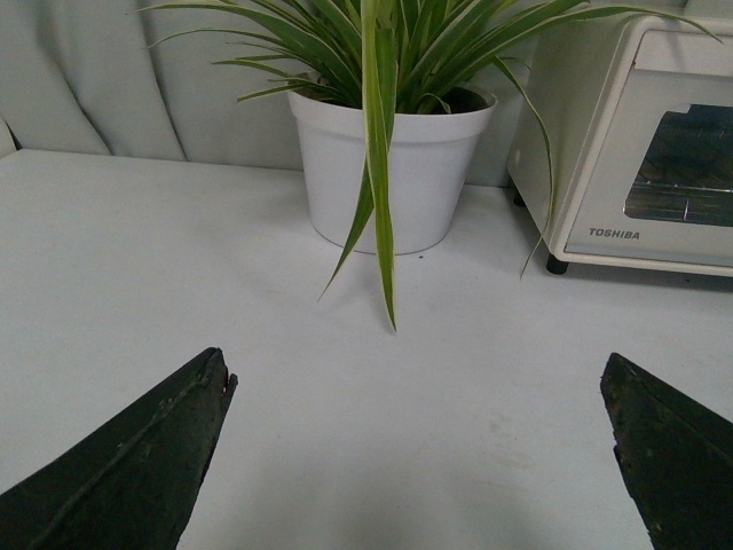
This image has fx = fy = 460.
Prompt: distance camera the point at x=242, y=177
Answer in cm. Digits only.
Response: 55.7

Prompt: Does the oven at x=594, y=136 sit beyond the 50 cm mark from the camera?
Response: nope

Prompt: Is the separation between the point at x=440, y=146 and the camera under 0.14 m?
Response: nope

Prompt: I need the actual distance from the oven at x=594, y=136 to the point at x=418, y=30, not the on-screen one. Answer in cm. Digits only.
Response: 14.9

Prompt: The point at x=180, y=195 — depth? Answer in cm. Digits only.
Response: 50.2

